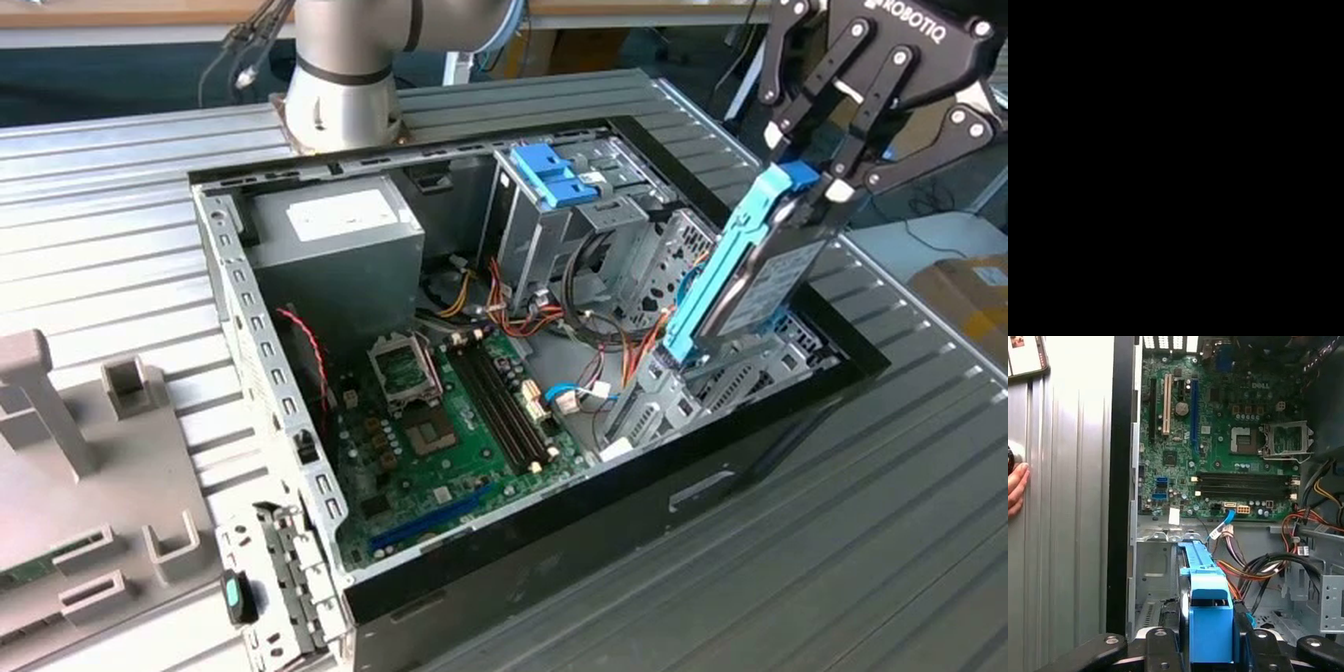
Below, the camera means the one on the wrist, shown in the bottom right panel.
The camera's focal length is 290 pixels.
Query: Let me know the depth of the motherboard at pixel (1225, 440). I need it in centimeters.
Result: 43.2 cm
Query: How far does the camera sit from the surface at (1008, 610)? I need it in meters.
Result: 0.445 m
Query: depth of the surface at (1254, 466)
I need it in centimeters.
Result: 43.2 cm
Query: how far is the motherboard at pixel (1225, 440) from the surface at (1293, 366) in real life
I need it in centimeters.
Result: 14.9 cm
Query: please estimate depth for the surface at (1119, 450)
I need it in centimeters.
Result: 27.6 cm
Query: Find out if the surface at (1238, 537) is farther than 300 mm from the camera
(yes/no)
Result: Yes
